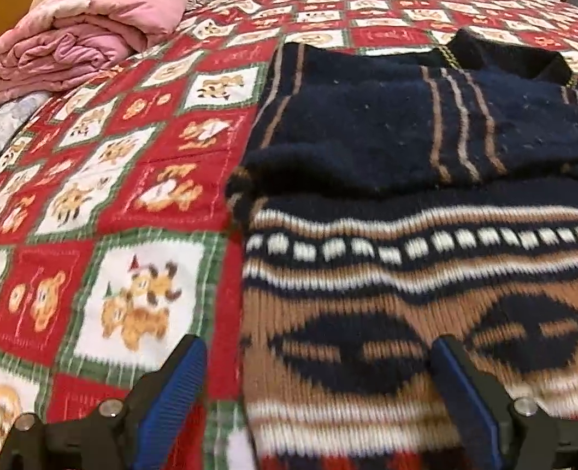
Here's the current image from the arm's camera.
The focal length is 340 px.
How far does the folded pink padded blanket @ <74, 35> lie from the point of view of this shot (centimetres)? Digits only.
47.0

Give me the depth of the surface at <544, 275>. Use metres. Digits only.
0.118

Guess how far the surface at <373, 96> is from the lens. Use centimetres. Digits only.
21.1

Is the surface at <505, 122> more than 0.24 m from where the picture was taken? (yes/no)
no

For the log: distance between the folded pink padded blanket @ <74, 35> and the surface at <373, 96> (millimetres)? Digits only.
628

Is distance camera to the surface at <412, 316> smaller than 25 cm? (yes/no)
yes

